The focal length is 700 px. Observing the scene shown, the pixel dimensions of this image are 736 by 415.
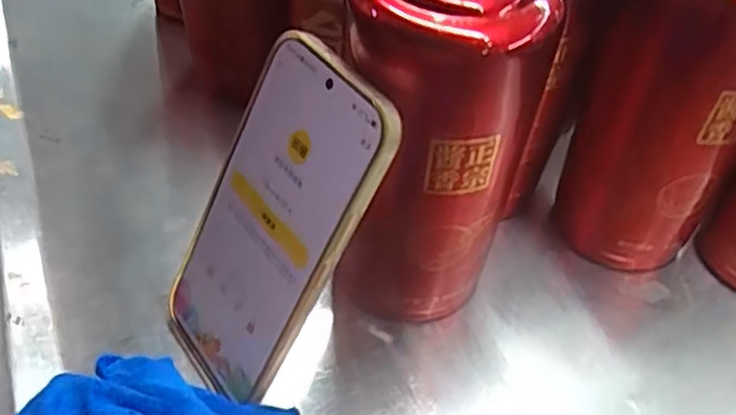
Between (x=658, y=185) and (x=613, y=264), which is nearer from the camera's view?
(x=658, y=185)

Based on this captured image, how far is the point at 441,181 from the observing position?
28.3cm

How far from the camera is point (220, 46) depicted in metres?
0.463

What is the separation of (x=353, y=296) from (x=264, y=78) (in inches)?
4.76

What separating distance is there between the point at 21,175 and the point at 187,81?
13.3 centimetres

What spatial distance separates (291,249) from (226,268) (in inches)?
1.83

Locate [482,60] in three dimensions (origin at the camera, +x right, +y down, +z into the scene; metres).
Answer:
(0.041, -0.052, 0.249)

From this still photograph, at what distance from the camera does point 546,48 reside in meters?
0.261

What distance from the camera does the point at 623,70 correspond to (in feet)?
1.092

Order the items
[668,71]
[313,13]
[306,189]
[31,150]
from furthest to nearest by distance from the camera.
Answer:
[31,150] > [313,13] > [668,71] > [306,189]

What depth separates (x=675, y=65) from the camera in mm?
318

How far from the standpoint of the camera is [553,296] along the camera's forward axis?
37.8 cm

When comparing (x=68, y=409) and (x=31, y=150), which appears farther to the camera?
(x=31, y=150)

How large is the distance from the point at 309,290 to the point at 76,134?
24.0 centimetres

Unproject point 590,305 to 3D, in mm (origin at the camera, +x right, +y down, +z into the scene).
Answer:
(118, 52, 375)

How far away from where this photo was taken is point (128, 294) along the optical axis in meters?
0.362

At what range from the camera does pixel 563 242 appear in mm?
405

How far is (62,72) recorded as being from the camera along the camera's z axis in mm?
1017

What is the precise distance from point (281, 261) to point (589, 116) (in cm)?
17.7

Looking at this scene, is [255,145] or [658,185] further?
[658,185]

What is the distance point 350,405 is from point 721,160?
20.8cm

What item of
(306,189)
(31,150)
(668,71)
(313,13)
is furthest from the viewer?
(31,150)

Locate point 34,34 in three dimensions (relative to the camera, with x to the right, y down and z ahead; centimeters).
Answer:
(-43.5, -22.6, 90.6)
